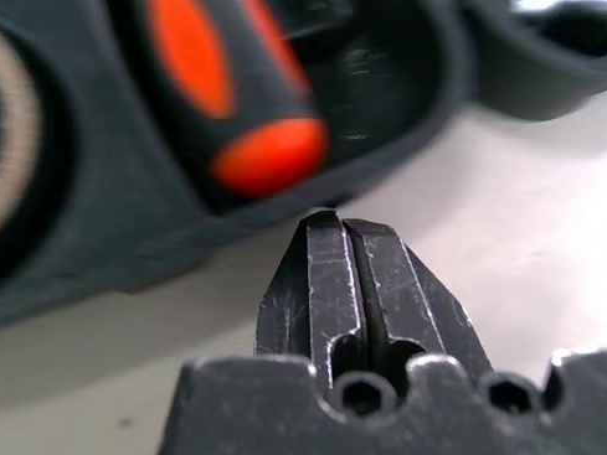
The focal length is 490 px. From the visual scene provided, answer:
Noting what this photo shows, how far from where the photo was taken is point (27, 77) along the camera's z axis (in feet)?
0.29

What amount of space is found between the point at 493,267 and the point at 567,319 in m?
0.02

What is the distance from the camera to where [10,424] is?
0.313ft

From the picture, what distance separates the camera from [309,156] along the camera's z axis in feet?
0.31

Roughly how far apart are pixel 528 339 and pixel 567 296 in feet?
0.05

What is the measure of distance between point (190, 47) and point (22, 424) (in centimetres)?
8.1

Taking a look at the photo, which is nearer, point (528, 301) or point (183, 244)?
point (183, 244)

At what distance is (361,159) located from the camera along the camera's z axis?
9.4 centimetres

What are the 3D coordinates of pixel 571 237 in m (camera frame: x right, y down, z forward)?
(0.066, 0.002, 0.119)

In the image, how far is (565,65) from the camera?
4.33 inches

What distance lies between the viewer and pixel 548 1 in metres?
0.11

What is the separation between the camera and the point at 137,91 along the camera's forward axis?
3.78 inches

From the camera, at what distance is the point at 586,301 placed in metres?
0.12

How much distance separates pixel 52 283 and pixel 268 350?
0.140ft

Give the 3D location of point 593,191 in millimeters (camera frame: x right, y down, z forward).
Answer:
(73, -9, 122)

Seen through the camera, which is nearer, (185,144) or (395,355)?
(395,355)

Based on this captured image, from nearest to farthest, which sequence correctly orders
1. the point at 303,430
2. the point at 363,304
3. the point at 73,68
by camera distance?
the point at 303,430 → the point at 363,304 → the point at 73,68

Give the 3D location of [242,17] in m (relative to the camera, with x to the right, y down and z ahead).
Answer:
(-0.012, -0.042, 0.096)

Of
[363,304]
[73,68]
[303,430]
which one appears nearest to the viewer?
[303,430]

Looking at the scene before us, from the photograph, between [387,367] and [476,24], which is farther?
[476,24]

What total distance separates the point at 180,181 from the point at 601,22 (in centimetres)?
11.0

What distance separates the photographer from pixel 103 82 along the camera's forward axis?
0.306 feet
